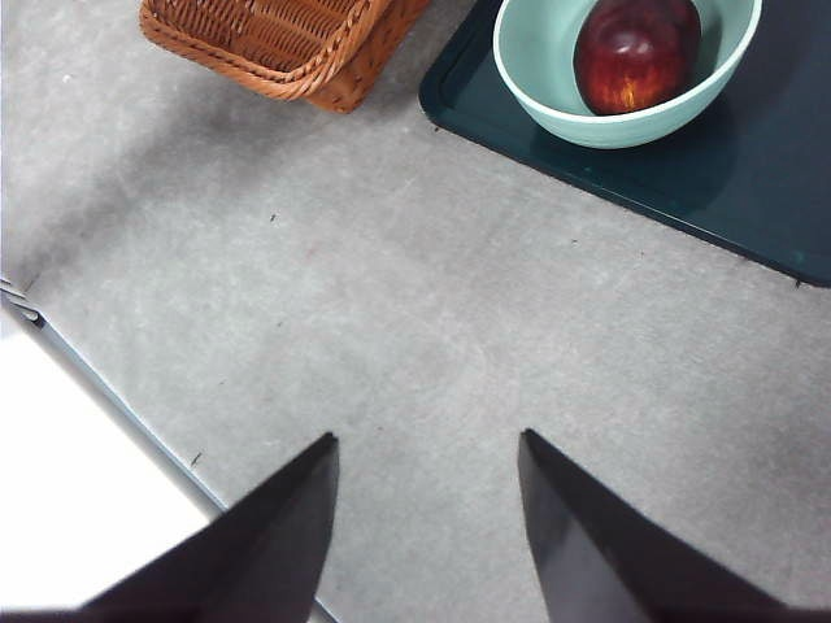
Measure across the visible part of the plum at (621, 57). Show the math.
Physical size ~ 5.6 cm
Opposite edges: (575, 57), (696, 57)
Size in the image = 696 - 575 = 121 px
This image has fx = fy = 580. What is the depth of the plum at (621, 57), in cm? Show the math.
Depth = focal length * physical size / size in the image = 580 * 5.6 / 121 = 26.8 cm
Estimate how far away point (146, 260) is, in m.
0.412
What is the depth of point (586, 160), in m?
0.318
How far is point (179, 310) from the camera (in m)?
0.386
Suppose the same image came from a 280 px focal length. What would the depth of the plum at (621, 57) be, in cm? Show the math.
Depth = focal length * physical size / size in the image = 280 * 5.6 / 121 = 13.0 cm
